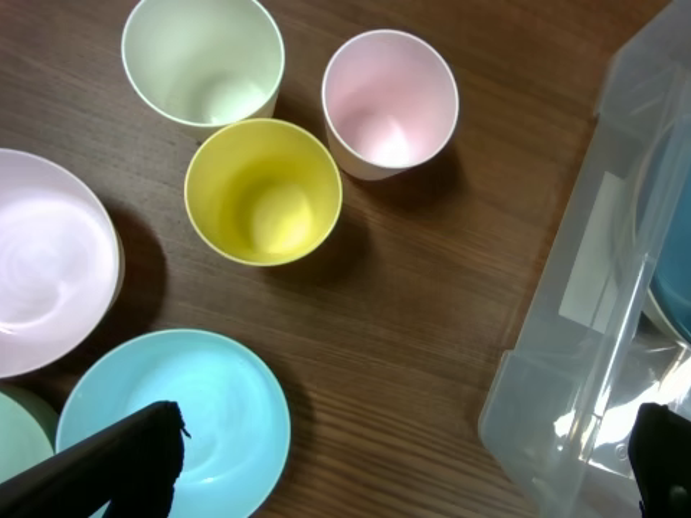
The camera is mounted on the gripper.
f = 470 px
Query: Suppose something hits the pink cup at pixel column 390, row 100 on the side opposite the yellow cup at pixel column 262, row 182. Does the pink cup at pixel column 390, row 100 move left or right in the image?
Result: left
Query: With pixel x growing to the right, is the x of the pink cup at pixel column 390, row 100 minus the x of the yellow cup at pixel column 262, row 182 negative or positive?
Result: positive
